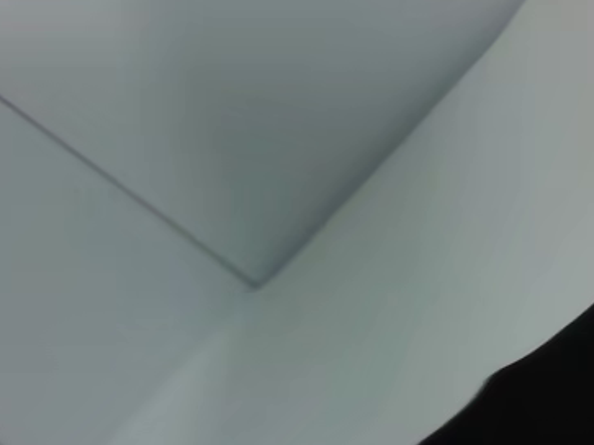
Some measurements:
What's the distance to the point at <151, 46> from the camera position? About 36 inches.
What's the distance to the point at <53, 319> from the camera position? About 43 inches.
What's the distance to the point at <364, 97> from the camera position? About 37 inches.
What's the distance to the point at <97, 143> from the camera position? About 38 inches.
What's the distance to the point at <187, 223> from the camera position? About 40 inches.
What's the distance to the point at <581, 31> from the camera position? About 29 inches.
